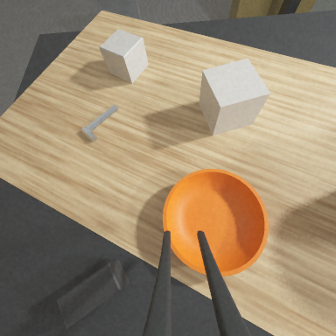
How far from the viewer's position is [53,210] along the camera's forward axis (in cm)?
17.9

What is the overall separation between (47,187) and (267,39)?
1.067 feet

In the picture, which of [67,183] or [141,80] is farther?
[141,80]

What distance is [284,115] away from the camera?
0.20 m

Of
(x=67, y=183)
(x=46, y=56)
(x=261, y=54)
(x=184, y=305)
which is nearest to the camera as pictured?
(x=184, y=305)

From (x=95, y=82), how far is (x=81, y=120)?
5.9cm

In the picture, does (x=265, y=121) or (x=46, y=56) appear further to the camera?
(x=46, y=56)

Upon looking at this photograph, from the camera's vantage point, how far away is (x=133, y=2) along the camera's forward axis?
1245 mm

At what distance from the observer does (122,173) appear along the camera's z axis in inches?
7.33

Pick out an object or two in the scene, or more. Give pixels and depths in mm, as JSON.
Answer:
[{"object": "bowl", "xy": [220, 219], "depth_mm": 158}, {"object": "cube", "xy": [232, 95], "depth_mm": 155}, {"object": "hex key", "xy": [97, 122], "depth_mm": 206}, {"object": "block", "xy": [124, 55], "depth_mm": 198}]

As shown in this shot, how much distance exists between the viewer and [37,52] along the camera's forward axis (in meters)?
0.27

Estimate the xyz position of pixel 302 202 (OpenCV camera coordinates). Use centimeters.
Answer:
(12.2, 3.1, 16.1)

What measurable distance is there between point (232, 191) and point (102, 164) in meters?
0.13

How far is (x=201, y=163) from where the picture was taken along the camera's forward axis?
183mm

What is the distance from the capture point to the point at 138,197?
0.18m

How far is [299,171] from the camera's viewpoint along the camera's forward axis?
6.76 inches

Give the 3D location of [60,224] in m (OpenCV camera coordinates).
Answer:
(-0.101, 0.053, 0.173)

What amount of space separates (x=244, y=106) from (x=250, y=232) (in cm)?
10.9
